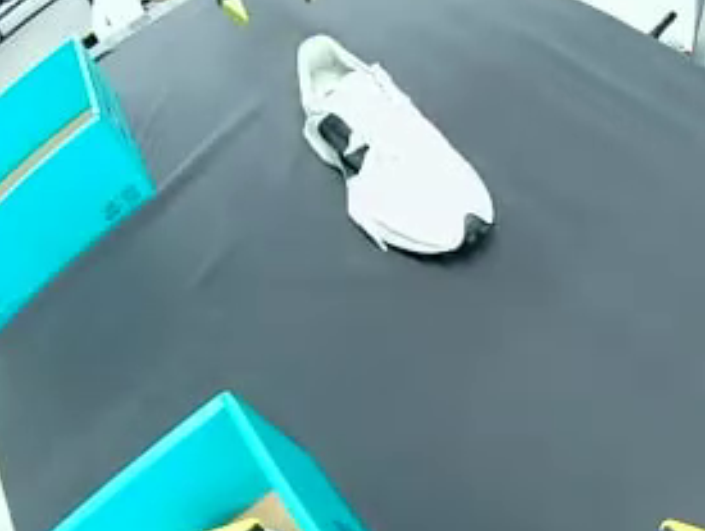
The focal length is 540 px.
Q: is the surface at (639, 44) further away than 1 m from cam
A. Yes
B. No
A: B. No
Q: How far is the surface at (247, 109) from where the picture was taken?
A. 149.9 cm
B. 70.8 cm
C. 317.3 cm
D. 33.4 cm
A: B. 70.8 cm
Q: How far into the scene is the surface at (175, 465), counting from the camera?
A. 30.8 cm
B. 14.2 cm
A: A. 30.8 cm
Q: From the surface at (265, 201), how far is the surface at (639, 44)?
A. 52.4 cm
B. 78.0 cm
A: A. 52.4 cm
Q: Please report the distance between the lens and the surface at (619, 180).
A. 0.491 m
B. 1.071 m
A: A. 0.491 m
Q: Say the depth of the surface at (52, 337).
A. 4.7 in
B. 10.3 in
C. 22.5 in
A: C. 22.5 in
